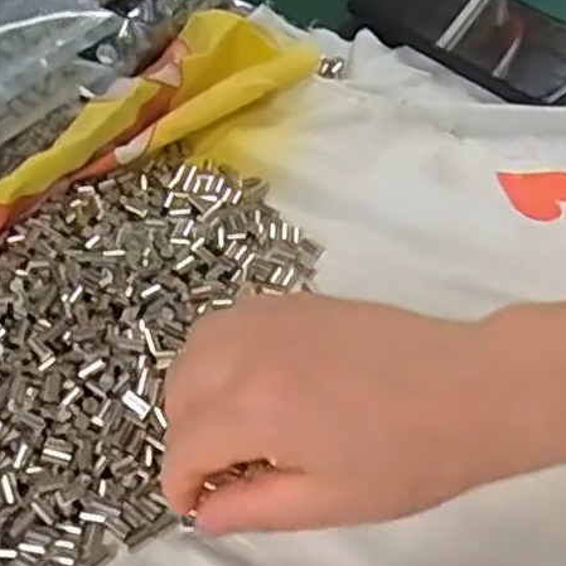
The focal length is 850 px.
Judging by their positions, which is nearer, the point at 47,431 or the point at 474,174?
the point at 47,431

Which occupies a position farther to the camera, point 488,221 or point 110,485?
point 488,221

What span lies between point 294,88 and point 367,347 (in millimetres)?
259

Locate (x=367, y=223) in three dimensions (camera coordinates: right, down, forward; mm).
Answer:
(42, -29, 421)

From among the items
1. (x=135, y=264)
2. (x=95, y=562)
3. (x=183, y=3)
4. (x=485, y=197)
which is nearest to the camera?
(x=95, y=562)

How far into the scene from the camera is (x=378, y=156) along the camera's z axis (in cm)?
45.1

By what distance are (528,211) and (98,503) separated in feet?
0.834

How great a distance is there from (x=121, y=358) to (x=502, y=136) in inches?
9.60

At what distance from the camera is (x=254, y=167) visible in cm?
45.7

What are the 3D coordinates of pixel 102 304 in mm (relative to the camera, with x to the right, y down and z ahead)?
(-78, 9, 370)

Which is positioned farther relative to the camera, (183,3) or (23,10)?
(183,3)

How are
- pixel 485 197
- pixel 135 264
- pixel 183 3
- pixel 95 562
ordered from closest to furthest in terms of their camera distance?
pixel 95 562 < pixel 135 264 < pixel 485 197 < pixel 183 3

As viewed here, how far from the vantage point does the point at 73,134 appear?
41.1 centimetres

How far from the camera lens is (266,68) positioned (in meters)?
0.485

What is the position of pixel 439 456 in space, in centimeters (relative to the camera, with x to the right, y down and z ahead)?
(4.6, 5.1, 25.4)

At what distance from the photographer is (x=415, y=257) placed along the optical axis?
1.339ft

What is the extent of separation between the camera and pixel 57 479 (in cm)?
32.7

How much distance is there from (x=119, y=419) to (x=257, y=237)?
0.124 m

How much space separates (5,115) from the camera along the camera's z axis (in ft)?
1.308

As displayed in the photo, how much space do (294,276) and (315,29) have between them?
0.216 metres

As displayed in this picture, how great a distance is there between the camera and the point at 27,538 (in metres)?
0.316

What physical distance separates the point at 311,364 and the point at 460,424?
4.7cm

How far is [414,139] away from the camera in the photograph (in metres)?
0.462
